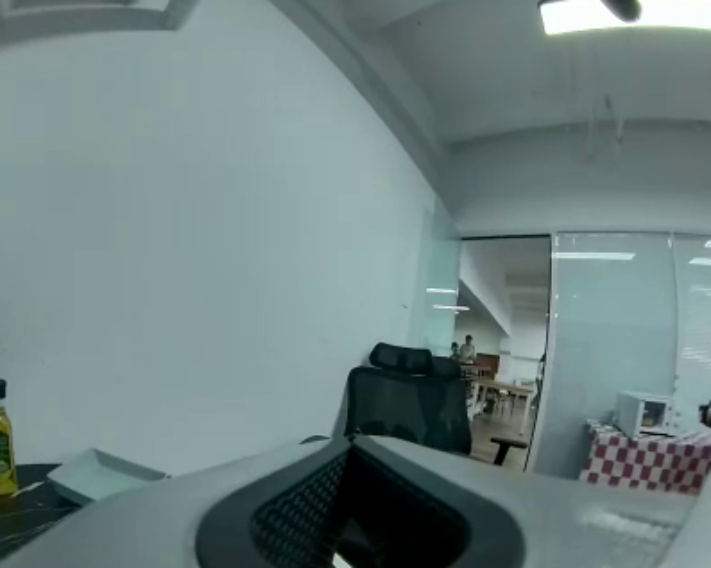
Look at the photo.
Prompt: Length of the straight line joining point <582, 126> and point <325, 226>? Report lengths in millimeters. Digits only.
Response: 3174

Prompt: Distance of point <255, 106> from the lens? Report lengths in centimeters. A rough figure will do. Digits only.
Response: 94

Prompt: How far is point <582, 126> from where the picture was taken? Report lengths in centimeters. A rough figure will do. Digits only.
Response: 225

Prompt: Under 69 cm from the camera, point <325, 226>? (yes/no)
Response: no

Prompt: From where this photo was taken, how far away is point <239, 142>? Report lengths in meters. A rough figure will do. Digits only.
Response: 0.90

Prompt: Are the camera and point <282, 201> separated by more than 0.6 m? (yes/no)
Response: yes

